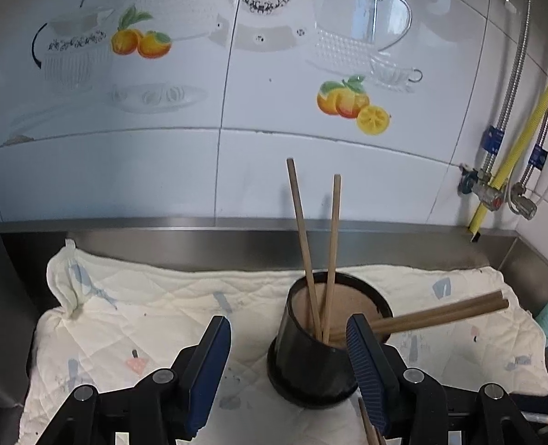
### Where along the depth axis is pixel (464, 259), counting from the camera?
0.463 metres.

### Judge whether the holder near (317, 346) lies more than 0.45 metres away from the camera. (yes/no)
No.

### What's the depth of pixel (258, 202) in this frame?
0.351 metres.

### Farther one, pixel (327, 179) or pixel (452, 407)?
Pixel (327, 179).

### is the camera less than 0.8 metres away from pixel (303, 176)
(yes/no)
Yes.

